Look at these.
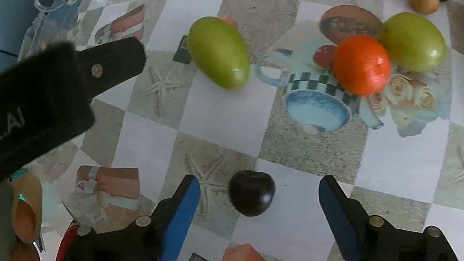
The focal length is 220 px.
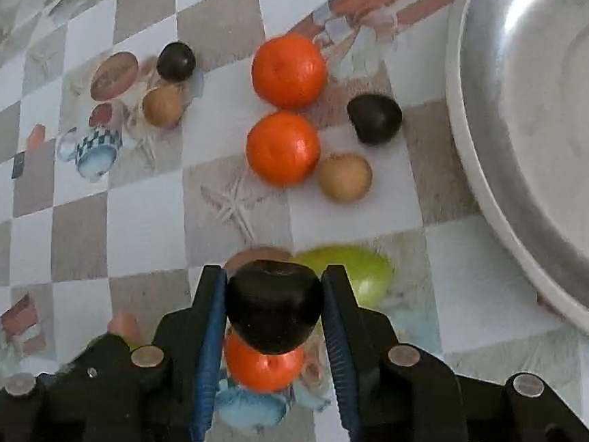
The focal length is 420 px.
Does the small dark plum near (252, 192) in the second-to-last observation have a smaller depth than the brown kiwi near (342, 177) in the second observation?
yes

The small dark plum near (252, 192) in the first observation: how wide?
2.8 cm

